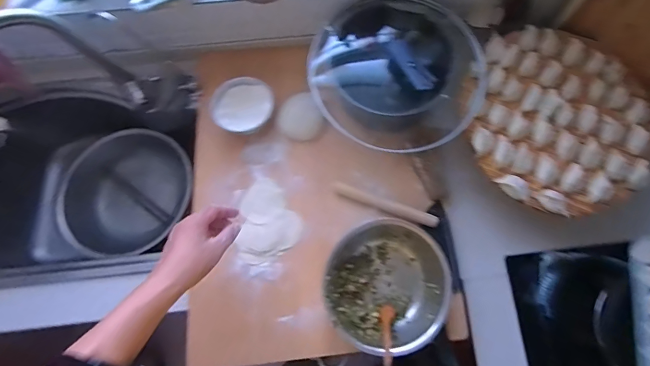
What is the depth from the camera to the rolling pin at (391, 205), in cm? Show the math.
Opposite edges: (332, 186), (438, 224)
Physical span across the view ≈ 22.3 cm
Span in pixels = sqrt((438 - 332)^2 + (224 - 186)^2) = 113 px
Focal length ≈ 380 px
Distance = focal length * physical span / span in pixels = 380 * 22.3 / 113 = 75.0 cm
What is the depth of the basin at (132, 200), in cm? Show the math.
Opposite edges: (58, 192), (191, 192)
Physical span across the view ≈ 35.5 cm
Span in pixels = 191 - 58 = 133 px
Distance = focal length * physical span / span in pixels = 380 * 35.5 / 133 = 101.4 cm
